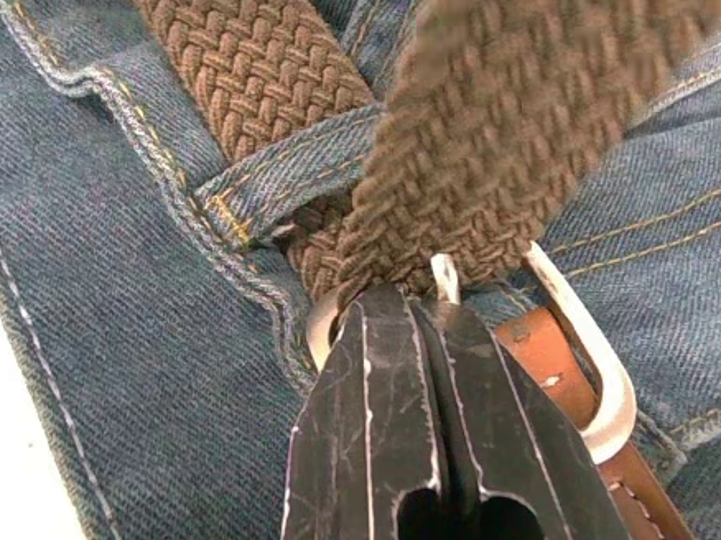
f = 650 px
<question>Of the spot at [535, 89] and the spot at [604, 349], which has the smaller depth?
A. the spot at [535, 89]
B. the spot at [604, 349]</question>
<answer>A</answer>
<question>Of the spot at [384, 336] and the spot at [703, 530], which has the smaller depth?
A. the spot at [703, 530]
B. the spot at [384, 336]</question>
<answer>B</answer>
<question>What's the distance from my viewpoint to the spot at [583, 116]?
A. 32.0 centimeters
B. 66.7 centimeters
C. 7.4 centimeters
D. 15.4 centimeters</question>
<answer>C</answer>
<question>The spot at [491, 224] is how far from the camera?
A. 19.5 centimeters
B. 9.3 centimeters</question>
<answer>B</answer>
